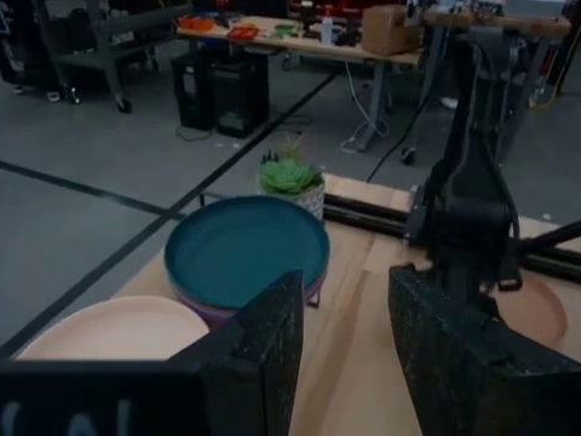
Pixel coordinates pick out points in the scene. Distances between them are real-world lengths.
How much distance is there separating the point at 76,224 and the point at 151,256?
0.544m

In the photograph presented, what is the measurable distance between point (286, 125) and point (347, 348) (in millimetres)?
2969

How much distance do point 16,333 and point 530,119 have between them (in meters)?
4.158

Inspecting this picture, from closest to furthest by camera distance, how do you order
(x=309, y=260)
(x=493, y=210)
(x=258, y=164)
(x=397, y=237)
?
(x=493, y=210)
(x=309, y=260)
(x=397, y=237)
(x=258, y=164)

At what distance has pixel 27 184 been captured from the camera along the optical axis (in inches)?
99.78

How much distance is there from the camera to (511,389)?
0.051 meters

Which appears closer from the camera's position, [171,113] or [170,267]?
[170,267]

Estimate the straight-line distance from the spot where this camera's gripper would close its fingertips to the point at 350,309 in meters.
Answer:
0.569

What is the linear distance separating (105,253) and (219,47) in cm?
196.5

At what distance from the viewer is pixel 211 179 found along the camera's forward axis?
261.1cm

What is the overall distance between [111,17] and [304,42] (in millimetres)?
1715

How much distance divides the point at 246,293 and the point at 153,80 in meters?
4.319

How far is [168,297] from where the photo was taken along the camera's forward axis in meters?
0.483

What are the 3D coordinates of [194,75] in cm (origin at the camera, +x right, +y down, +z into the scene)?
(-71.3, -106.2, 298.5)

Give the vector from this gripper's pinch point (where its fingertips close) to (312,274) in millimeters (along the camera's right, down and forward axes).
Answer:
(9, 45, 348)

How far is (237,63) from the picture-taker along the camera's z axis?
2961 mm

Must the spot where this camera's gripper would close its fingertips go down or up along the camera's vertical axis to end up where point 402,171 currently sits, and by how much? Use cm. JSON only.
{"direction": "up", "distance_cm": 35.5}

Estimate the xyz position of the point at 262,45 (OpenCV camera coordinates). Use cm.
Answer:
(-20.2, -124.8, 286.0)

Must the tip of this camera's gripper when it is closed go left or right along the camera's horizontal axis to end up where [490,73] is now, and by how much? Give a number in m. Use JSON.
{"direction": "right", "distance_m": 0.220}

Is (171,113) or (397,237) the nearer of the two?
(397,237)

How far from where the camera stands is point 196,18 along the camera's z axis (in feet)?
10.145

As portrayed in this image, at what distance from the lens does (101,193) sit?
2.473 meters

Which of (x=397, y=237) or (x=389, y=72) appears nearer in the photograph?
(x=397, y=237)

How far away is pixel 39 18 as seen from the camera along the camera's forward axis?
328.2 centimetres

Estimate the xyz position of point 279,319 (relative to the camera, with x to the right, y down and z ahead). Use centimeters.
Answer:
(-0.2, 1.9, 7.4)

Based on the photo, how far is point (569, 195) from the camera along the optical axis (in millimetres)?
2510

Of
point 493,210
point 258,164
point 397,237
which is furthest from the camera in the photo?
point 258,164
